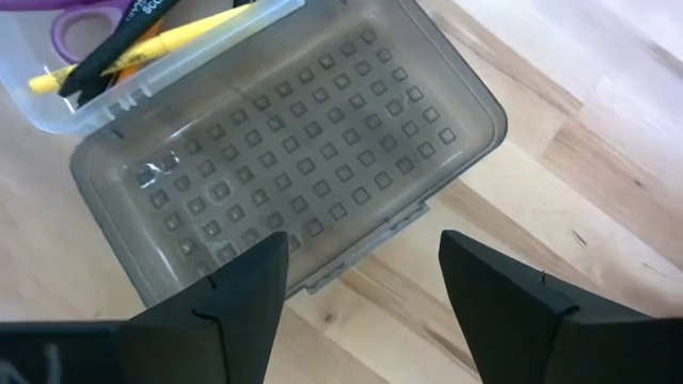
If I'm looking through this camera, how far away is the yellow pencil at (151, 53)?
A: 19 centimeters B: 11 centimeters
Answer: A: 19 centimeters
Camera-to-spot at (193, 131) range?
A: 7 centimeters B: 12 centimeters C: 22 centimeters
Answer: C: 22 centimeters
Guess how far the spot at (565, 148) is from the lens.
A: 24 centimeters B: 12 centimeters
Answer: A: 24 centimeters
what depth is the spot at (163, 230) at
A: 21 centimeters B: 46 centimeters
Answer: A: 21 centimeters
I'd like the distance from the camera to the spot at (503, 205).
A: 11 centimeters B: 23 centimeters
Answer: B: 23 centimeters
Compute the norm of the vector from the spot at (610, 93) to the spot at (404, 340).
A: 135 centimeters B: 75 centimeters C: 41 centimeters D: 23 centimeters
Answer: D: 23 centimeters
